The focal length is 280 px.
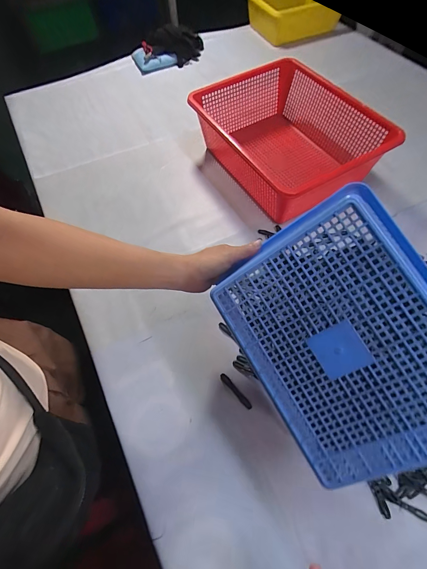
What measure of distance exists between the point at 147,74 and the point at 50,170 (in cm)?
46.6

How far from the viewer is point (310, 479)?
0.396 m

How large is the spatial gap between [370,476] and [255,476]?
17.8 centimetres

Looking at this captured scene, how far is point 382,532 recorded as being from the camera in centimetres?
36.7

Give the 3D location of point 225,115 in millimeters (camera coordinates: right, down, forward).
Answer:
(30, -427, 710)

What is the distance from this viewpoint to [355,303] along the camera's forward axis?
272 mm

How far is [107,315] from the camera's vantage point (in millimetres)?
515

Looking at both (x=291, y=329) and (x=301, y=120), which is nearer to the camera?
(x=291, y=329)

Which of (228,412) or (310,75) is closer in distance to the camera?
(228,412)

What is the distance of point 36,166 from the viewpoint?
72.8 cm

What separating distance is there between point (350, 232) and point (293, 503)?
0.370m

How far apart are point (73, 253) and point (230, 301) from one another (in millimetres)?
188

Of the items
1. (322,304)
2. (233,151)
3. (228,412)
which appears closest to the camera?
(322,304)

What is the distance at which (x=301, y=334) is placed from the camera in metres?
0.296

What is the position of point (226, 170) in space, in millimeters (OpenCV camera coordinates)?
(32, -283, 697)

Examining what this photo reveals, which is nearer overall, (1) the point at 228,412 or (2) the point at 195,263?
(2) the point at 195,263

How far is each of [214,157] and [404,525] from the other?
2.555ft

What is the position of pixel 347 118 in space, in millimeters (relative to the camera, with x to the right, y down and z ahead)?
(291, -360, 611)

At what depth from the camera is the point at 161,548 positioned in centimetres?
37.1

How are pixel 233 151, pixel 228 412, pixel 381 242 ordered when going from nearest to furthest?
pixel 381 242, pixel 228 412, pixel 233 151

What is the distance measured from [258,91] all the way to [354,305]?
0.675 meters

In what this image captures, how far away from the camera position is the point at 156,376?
47.6 cm

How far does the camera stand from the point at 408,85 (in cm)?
60.5
